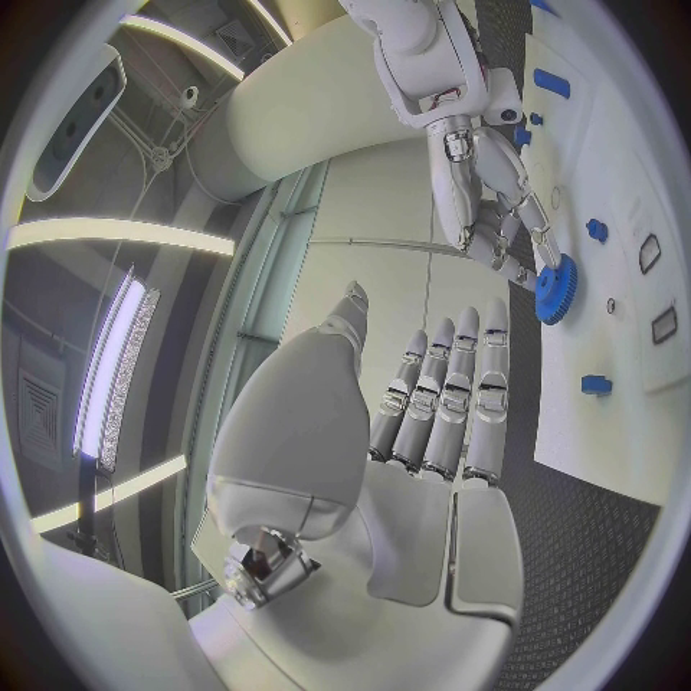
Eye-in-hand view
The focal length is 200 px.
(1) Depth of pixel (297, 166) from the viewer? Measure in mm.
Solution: 1450 millimeters
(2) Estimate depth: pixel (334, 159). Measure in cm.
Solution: 153.1 centimeters
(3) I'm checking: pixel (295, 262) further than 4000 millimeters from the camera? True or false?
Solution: false
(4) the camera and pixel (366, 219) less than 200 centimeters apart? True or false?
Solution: true
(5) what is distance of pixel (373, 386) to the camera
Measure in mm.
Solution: 1052 millimeters
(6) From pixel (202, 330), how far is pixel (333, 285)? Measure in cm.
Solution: 124.6 centimeters
